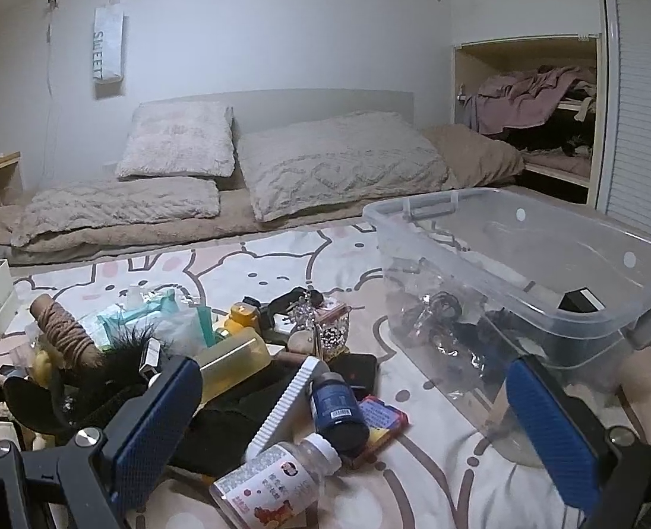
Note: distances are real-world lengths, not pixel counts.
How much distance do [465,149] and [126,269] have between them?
1207 millimetres

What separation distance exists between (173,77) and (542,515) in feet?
4.998

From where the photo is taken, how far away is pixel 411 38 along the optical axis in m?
1.372

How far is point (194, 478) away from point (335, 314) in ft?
1.198

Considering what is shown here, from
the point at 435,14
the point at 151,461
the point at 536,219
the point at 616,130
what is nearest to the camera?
the point at 151,461

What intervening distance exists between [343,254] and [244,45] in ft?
3.122

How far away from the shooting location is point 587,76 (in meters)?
0.921

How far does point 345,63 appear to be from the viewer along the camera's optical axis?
134.3cm

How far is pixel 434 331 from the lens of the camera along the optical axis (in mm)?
406

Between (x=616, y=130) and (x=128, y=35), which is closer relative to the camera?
(x=616, y=130)

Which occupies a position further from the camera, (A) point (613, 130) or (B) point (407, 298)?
(A) point (613, 130)

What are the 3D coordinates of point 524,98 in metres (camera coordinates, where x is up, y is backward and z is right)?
(0.645, -1.153, 0.763)

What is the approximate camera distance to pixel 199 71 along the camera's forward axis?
3.870 ft

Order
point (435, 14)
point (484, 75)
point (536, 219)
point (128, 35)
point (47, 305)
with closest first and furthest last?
1. point (47, 305)
2. point (536, 219)
3. point (128, 35)
4. point (435, 14)
5. point (484, 75)

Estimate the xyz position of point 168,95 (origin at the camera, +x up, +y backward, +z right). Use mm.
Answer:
(626, -1180, -599)

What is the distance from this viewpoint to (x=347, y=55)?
1329 millimetres

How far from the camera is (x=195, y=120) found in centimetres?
109.7

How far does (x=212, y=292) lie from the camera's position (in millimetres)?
706

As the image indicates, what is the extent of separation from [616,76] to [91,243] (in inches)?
64.22

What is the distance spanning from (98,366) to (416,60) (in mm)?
1626

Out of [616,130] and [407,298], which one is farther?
[616,130]

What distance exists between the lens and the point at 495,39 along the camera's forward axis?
1171mm

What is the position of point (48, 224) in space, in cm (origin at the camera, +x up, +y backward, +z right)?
(10.5, -80.9, -78.7)
